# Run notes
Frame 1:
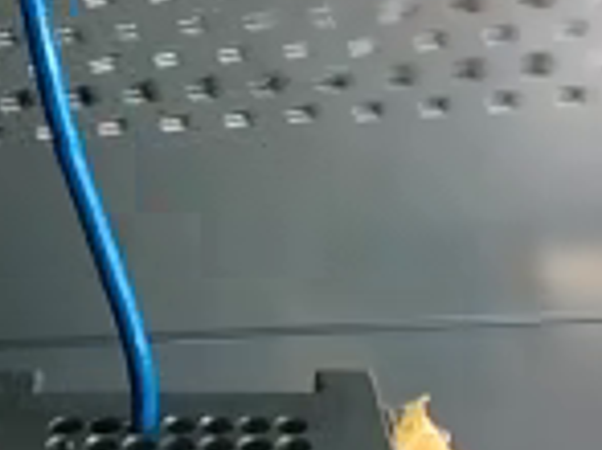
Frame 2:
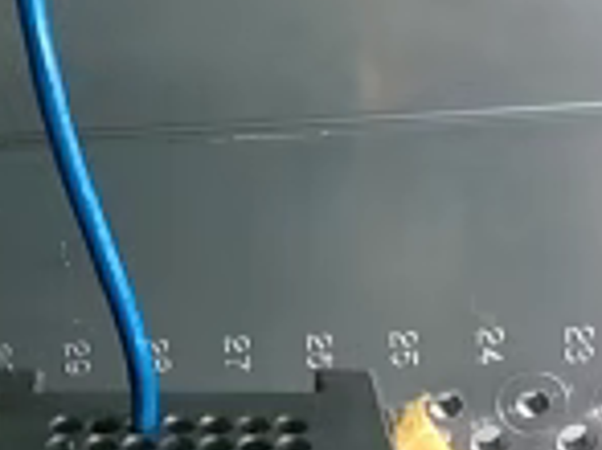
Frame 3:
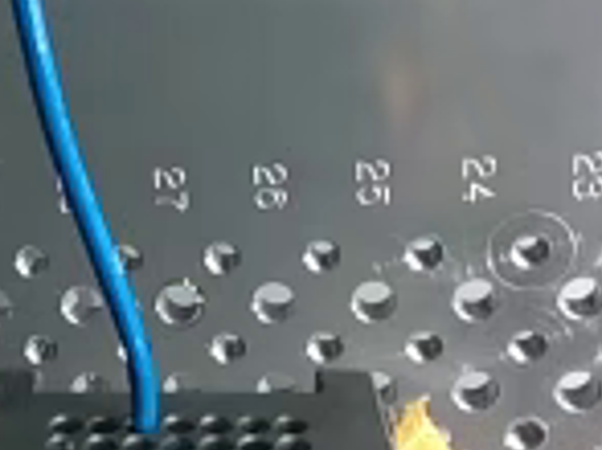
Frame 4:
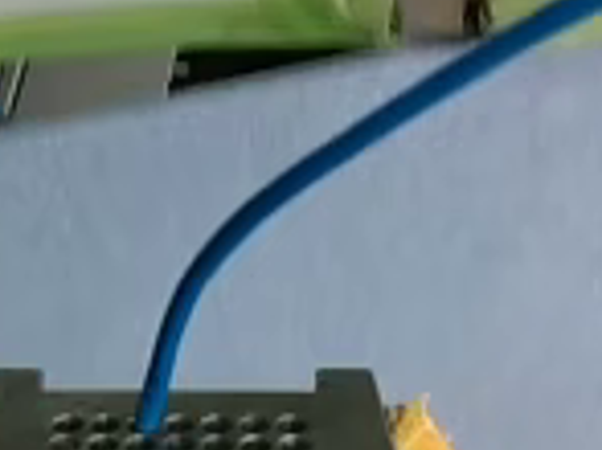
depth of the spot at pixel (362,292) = 53.4cm
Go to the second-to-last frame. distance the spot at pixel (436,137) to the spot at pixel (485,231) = 2.1cm
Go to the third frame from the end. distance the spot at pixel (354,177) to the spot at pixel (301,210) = 1.4cm
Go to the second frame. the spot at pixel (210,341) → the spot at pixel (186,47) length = 7.1cm
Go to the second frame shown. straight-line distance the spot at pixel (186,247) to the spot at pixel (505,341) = 7.9cm
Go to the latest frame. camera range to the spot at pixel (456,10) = 42.4cm
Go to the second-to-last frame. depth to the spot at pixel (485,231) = 24.6cm
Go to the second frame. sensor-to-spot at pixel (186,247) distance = 29.3cm
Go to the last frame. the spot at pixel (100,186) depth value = 47.0cm
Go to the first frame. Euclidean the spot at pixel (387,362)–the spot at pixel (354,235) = 4.3cm
